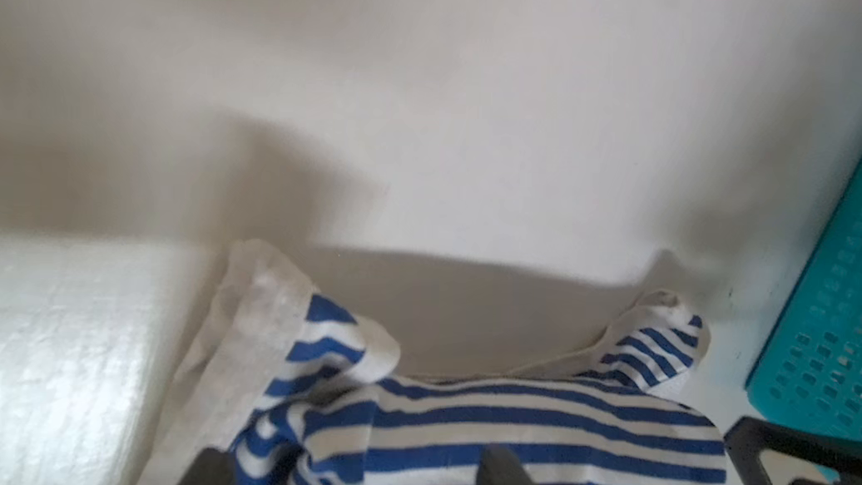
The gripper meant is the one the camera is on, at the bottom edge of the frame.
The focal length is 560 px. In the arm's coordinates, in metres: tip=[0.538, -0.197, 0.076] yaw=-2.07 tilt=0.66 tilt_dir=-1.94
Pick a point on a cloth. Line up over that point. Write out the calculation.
Cloth: at (356, 444)
Going straight down, the gripper lands at: (275, 379)
Gap right in the image ≈ 0.015 m
Gap up in the image ≈ -0.020 m
Image right, in the arm's axes = (cos(yaw), sin(yaw)) = (cos(-2.07), sin(-2.07)) = (-0.479, -0.878)
Image up, in the arm's axes = (-sin(yaw), cos(yaw)) = (0.878, -0.479)
Move = gap right × image right + gap up × image up = 0.015 × (-0.479, -0.878) + (-0.020) × (0.878, -0.479) = (-0.025, -0.004) m
Goal = tip + move = (0.538, -0.197) + (-0.025, -0.004) = (0.513, -0.201) m
Length of the move = √((-0.025)² + (-0.004)²) = 0.025 m
Already lined up (within 0.02 m)? 0.025 ≥ 0.02, so no
